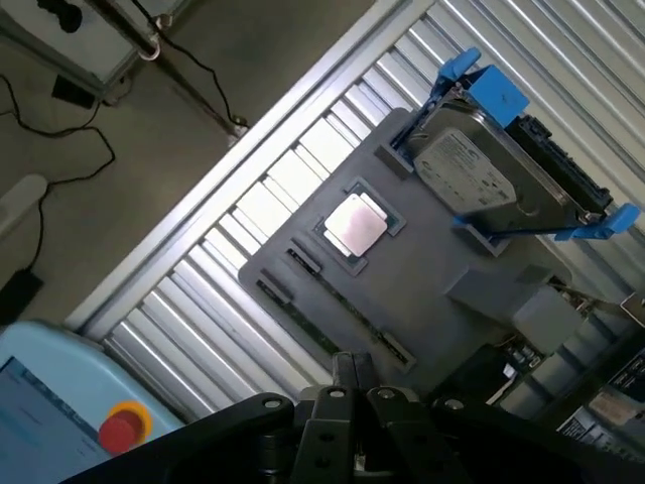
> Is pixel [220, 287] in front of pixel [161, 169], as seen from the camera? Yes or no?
Yes
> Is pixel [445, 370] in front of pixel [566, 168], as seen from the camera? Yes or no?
No
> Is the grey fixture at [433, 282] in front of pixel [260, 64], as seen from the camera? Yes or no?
Yes
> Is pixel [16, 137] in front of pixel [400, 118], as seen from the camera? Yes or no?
No
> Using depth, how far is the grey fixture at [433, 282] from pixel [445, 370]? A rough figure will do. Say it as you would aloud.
Eight centimetres
